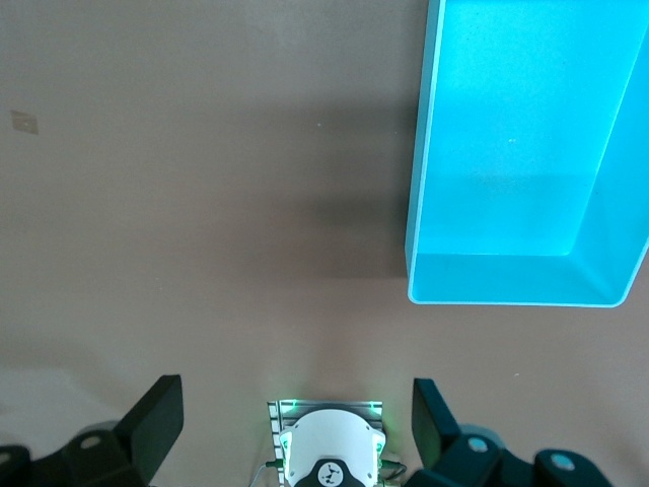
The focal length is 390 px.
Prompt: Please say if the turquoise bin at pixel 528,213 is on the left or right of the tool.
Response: Right, that's it.

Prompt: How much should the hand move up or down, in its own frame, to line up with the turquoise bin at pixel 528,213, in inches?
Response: Move 2.4 in up.

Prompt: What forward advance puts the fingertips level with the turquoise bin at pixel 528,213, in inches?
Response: Around 13.2 in forward.

